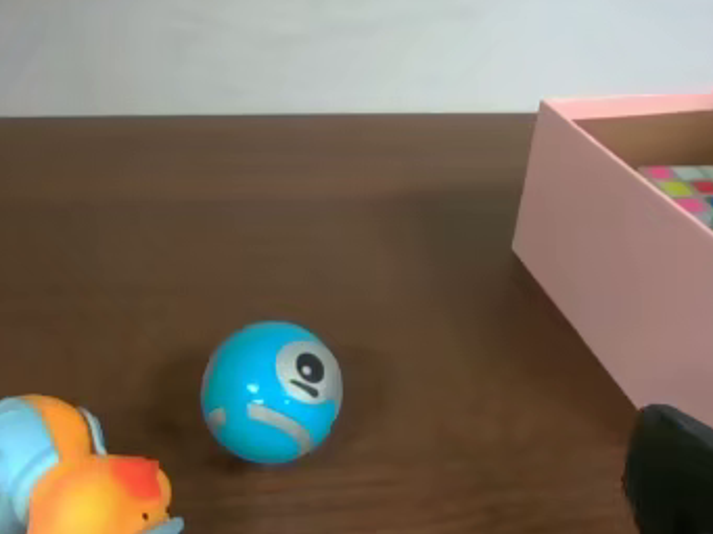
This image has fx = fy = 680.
1. If the image were flipped left-to-right, on which side of the blue ball at (274, 377) would the multicoloured cube at (711, 193) be, left or right?
1: right
2: left
2
2. Someone says the blue ball at (274, 377) is farther from the camera than the multicoloured cube at (711, 193). Are they right?
1: yes
2: no
2
3. Suppose this photo were printed on window glass so it reads correctly from indoors. Seen from indoors, is the blue ball at (274, 377) to the right or left of the multicoloured cube at (711, 193)?
1: left
2: right
1
4. Does a band rising from the image's bottom edge touch the multicoloured cube at (711, 193) before it touches the blue ball at (274, 377)?
1: yes
2: no
2
5. Which side of the photo, bottom or top, should a crop start from so that the blue ball at (274, 377) disappears before the multicoloured cube at (711, 193)?
1: top
2: bottom
2
